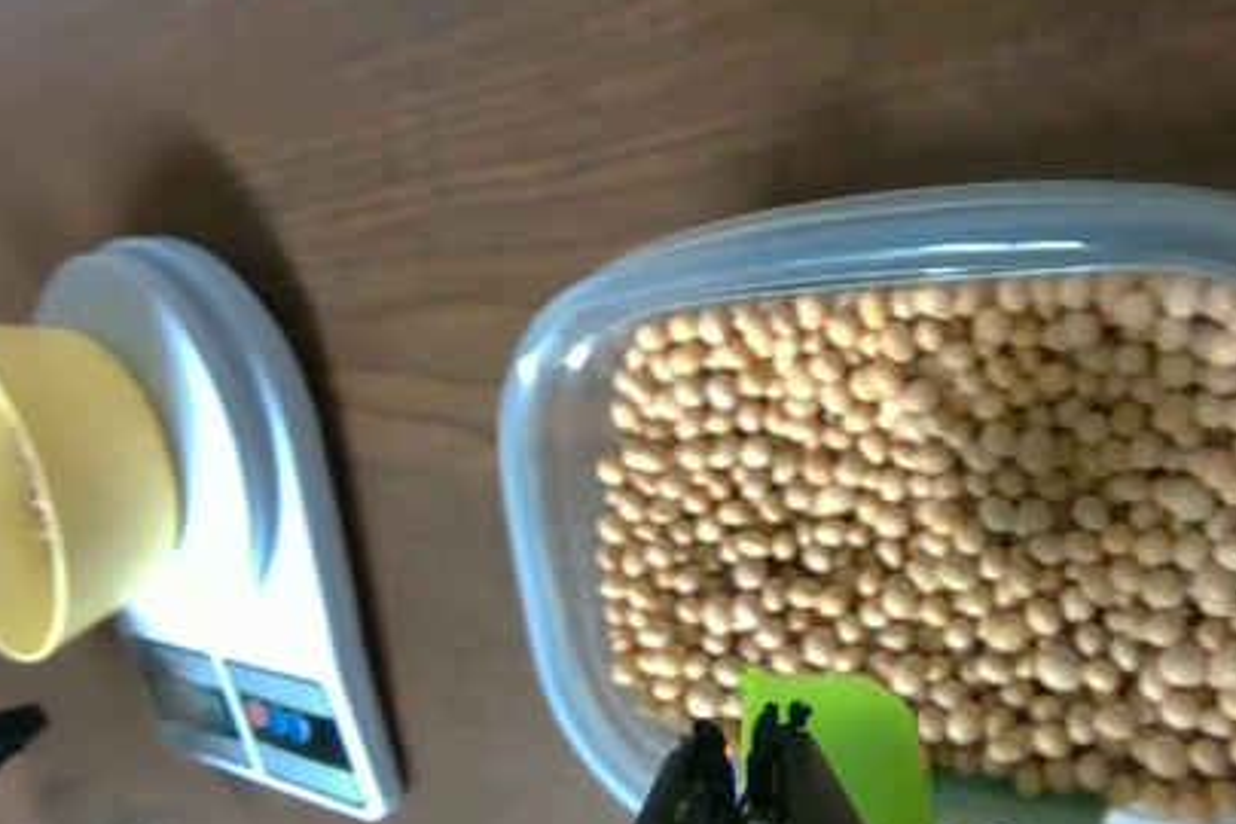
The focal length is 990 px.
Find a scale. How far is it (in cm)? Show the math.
Location: (239, 618)
Endpoints: (142, 240), (291, 795)
Apparent size = √((291 − 142)² + (795 − 240)²) = 575 px
Actual size ≈ 21.9 cm
Depth = focal length × actual size ÷ apparent size = 990 × 21.9 ÷ 575 = 37.7 cm
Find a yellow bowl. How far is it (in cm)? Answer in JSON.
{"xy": [7, 483], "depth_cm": 37.6}
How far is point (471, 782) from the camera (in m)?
0.356
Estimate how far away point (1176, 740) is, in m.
0.167
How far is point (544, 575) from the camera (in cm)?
20.7
